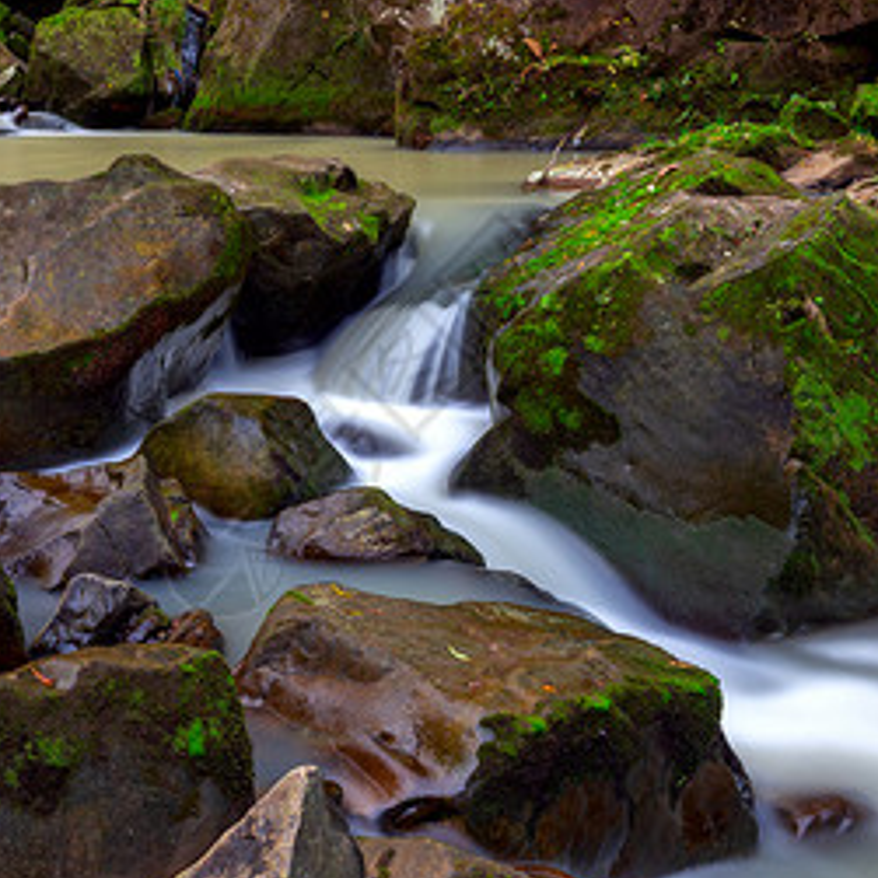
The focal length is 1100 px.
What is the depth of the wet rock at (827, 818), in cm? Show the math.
Edges: (776, 819), (869, 808)
True size ≈ 30.0 cm
Size in the image = sqrt((869 - 776)^2 + (819 - 808)^2) = 94 px
Depth = focal length * true size / size in the image = 1100 * 30.0 / 94 = 351.1 cm
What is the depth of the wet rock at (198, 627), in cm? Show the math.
Edges: (165, 633), (225, 643)
True size ≈ 22.6 cm
Size in the image = sqrt((225 - 165)^2 + (643 - 633)^2) = 61 px
Depth = focal length * true size / size in the image = 1100 * 22.6 / 61 = 407.5 cm
